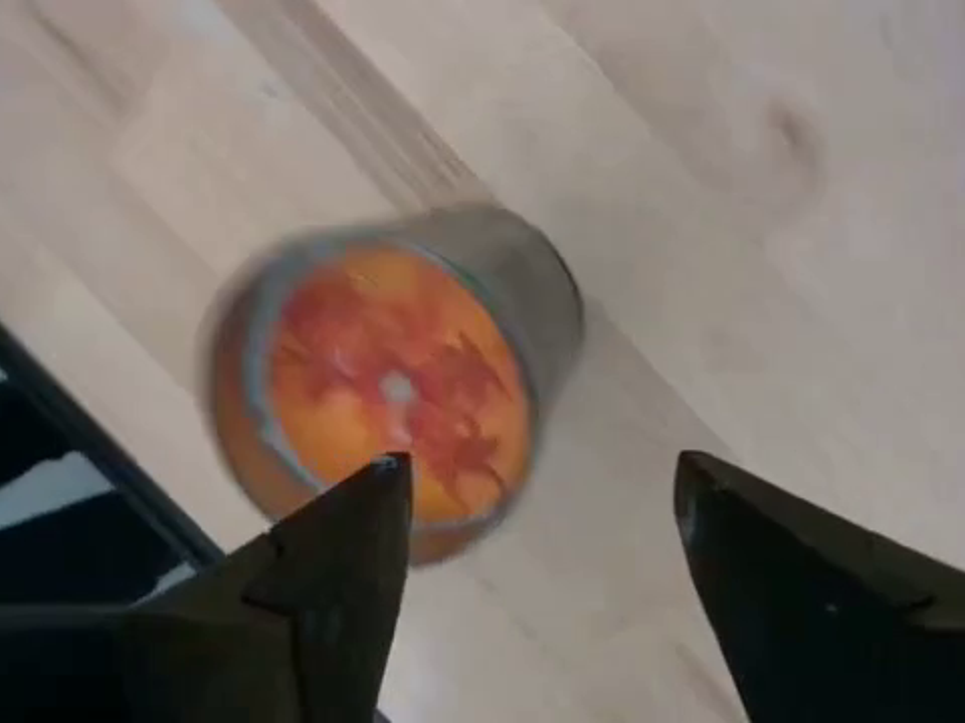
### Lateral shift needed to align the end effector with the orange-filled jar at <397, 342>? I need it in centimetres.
Something like 2.8 centimetres to the left.

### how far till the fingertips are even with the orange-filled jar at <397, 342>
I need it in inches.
1.2 inches or so.

